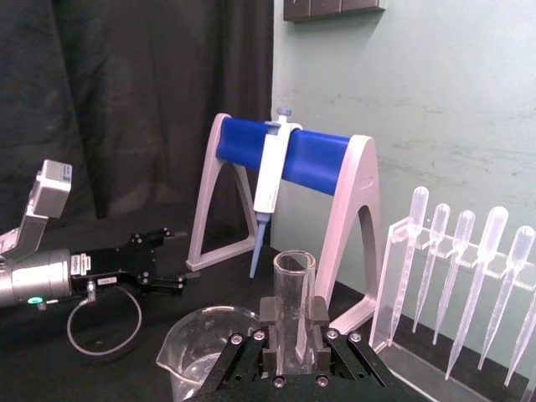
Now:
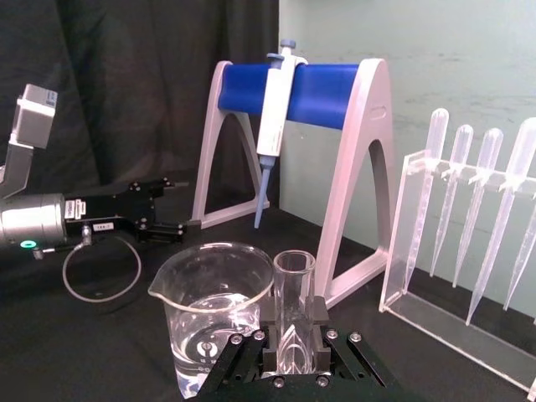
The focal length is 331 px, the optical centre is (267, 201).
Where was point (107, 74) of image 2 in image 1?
[107, 113]
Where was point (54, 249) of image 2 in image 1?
[57, 301]
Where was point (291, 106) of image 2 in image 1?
[286, 168]
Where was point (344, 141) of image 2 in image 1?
[336, 206]
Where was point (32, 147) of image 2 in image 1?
[46, 217]
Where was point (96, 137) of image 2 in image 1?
[94, 173]
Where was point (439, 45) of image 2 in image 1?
[422, 98]
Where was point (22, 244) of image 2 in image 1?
[29, 300]
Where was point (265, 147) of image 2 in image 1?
[261, 204]
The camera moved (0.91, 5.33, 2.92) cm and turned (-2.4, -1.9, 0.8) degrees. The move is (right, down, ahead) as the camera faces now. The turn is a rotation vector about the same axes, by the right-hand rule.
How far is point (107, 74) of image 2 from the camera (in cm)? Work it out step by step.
Match in image 1: (107, 113)
Lens distortion: small
With the camera's turn undone = (107, 113) rotated by (2.4, 1.9, -0.8) degrees = (117, 102)
Disparity in y = 102 - 74 = 28 px
Pixels from centre = 102 - 201 = -99 px
Depth = (focal length * move down - pixels from centre * move ahead) / disparity = (331 * 5.33 - (-99) * 2.92) / 28 = (1764.23 - (-289.08)) / 28 = 2053.31 / 28 = 73.3 cm
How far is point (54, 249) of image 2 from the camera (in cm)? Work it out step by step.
Match in image 1: (57, 301)
Lens distortion: small
With the camera's turn undone = (57, 301) rotated by (2.4, 1.9, -0.8) degrees = (76, 287)
Disparity in y = 287 - 249 = 38 px
Pixels from centre = 287 - 201 = 86 px
Depth = (focal length * move down - pixels from centre * move ahead) / disparity = (331 * 5.33 - 86 * 2.92) / 38 = (1764.23 - 251.12) / 38 = 1513.11 / 38 = 39.8 cm
